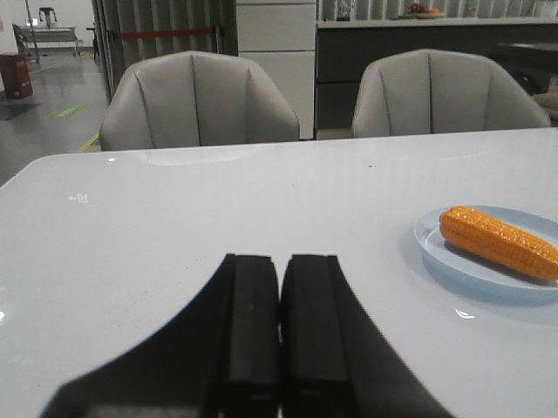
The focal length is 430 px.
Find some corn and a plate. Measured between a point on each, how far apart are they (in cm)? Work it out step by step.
Corn: pixel (469, 228), depth ≈ 46.4 cm
Plate: pixel (456, 269), depth ≈ 42.8 cm
Difference in the image plane ≈ 4.7 cm
Depth difference = 46.4 − 42.8 = 3.6 cm
Distance = √(difference in the image plane² + depth difference²) = √(4.7² + 3.6²) = 5.9 cm
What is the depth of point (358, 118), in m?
1.031
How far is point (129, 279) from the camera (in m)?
0.450
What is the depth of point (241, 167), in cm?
77.1
